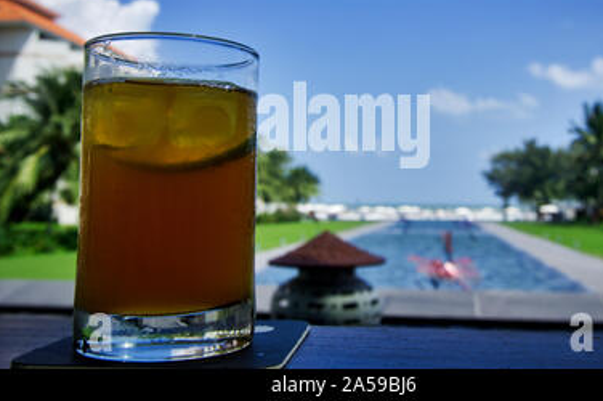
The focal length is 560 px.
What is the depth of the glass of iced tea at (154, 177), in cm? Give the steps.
Opposite edges: (165, 31), (159, 362)
Actual size ≈ 35.6 cm
Size in pixels = √((165 - 159)² + (362 - 31)²) = 331 px
Depth = focal length · actual size / size in pixels = 560 · 35.6 / 331 = 60.2 cm
